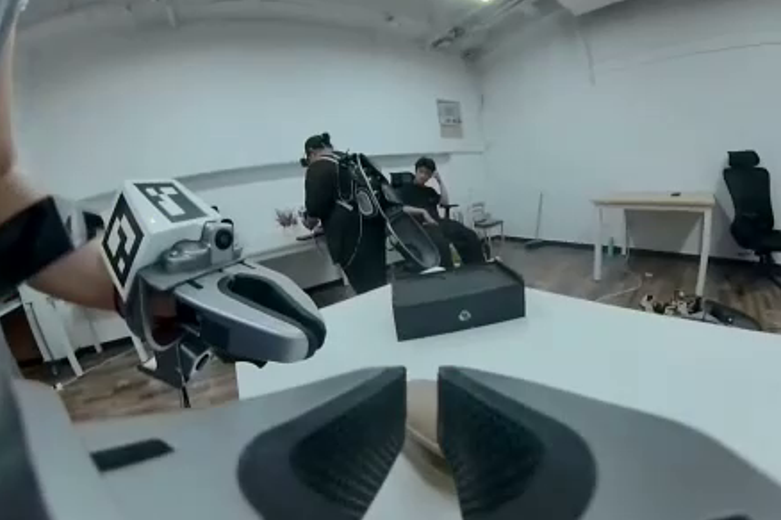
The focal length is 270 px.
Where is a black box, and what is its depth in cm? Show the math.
Pixel: (464, 298)
Opposite edges: (392, 309), (522, 288)
Size in pixels = sqrt((522 - 392)**2 + (309 - 288)**2) = 132 px
Real size ~ 24.3 cm
Depth = focal length * real size / size in pixels = 270 * 24.3 / 132 = 49.7 cm
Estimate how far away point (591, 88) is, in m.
2.710
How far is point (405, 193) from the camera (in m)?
2.855
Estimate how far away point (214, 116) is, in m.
2.125
